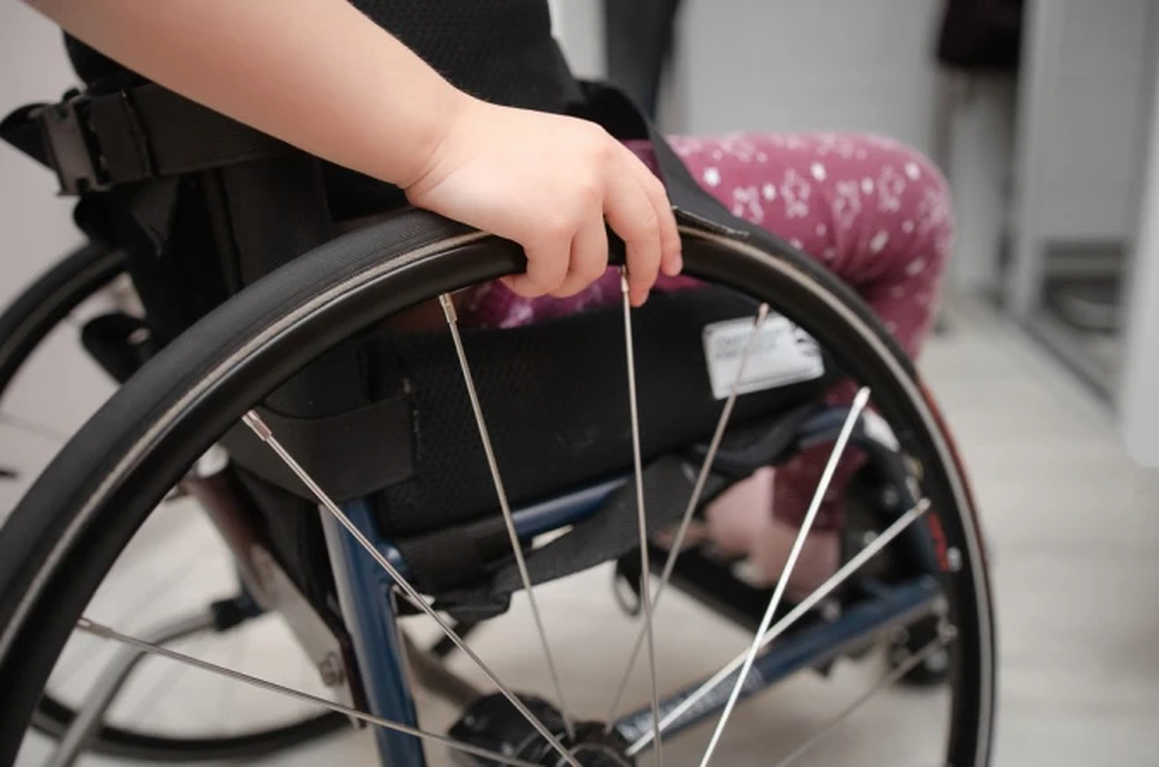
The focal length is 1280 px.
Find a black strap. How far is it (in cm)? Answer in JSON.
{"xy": [588, 537], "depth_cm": 63.3}
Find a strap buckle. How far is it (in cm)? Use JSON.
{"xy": [74, 144], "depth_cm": 58.3}
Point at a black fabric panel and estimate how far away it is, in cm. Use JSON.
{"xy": [555, 402], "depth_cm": 62.5}
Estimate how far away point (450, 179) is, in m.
0.502
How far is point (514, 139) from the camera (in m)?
0.508
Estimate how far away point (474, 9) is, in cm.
56.5
